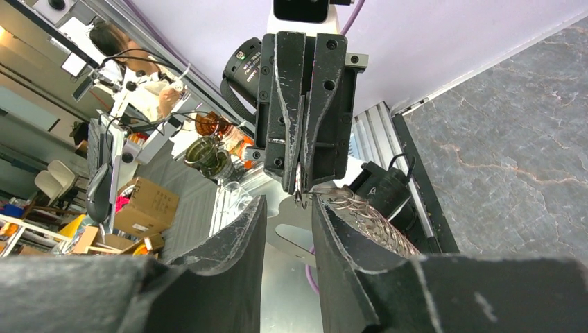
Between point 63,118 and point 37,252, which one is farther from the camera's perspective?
point 63,118

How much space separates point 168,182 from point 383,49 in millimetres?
3380

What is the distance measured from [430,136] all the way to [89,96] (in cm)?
517.0

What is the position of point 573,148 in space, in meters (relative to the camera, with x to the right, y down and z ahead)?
(0.401, -0.026, 0.423)

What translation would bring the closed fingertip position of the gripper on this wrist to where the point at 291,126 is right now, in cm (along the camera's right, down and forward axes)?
(0.1, -4.1, 2.1)

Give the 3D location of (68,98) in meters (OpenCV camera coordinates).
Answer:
(-3.305, -1.019, 4.366)

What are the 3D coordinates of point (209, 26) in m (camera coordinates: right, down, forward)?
(-0.163, -0.274, 0.577)

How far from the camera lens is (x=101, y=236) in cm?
279.6

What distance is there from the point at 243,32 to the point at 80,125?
5152 mm

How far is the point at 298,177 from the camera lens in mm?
154

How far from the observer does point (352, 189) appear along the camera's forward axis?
0.447 metres

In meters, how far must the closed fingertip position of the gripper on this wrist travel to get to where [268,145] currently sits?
0.074

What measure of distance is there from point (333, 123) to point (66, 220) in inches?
209.98

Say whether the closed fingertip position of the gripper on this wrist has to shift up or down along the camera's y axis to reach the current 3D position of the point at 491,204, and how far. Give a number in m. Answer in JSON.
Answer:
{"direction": "down", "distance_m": 0.039}

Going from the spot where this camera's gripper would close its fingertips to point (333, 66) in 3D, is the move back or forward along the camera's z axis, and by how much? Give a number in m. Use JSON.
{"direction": "forward", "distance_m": 0.047}

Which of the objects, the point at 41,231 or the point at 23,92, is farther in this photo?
the point at 23,92

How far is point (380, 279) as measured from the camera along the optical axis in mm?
44

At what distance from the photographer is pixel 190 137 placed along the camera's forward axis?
1.056 meters

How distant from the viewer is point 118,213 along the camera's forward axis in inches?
105.91

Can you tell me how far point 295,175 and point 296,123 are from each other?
1.37 inches

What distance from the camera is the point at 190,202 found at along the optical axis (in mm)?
2881

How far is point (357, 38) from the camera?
23.82 inches

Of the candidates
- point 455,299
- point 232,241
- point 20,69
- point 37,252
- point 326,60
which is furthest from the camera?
point 20,69

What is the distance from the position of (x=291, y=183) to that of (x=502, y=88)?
571 mm

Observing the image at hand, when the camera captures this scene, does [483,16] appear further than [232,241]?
Yes

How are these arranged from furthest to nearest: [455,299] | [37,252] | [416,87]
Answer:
[37,252]
[416,87]
[455,299]

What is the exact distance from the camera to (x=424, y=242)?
0.481 metres
